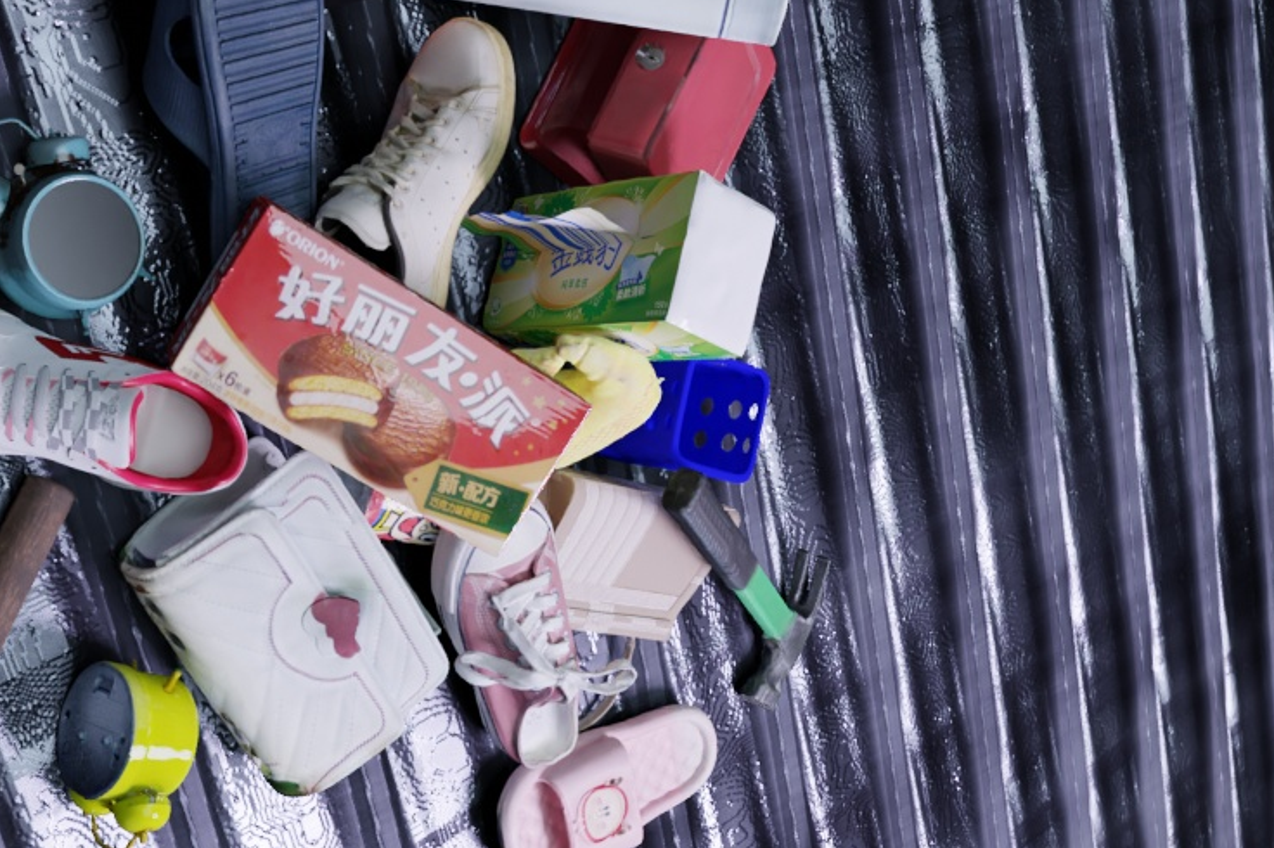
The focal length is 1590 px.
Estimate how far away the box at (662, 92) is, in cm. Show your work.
Edges: (533, 103), (762, 101)
Real span across the view ≈ 16.2 cm
Span in pixels = sqrt((762 - 533)^2 + (103 - 101)^2) = 229 px
Depth = focal length * real span / span in pixels = 1590 * 16.2 / 229 = 112.5 cm
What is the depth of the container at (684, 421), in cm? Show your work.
Edges: (601, 451), (758, 451)
Real span across the view ≈ 11.4 cm
Span in pixels = 758 - 601 = 157 px
Depth = focal length * real span / span in pixels = 1590 * 11.4 / 157 = 115.5 cm
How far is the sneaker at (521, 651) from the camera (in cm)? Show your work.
Edges: (444, 532), (569, 752)
Real span across the view ≈ 17.3 cm
Span in pixels = sqrt((569 - 444)^2 + (752 - 532)^2) = 253 px
Depth = focal length * real span / span in pixels = 1590 * 17.3 / 253 = 108.7 cm
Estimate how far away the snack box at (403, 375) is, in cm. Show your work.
Edges: (211, 276), (545, 480)
Real span across the view ≈ 23.6 cm
Span in pixels = sqrt((545 - 211)^2 + (480 - 276)^2) = 391 px
Depth = focal length * real span / span in pixels = 1590 * 23.6 / 391 = 96.0 cm
